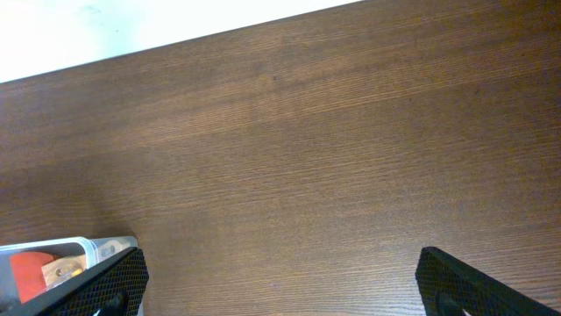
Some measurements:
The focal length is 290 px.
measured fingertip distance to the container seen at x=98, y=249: 31.9cm
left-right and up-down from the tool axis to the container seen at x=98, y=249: left by 20.9cm, down by 16.2cm
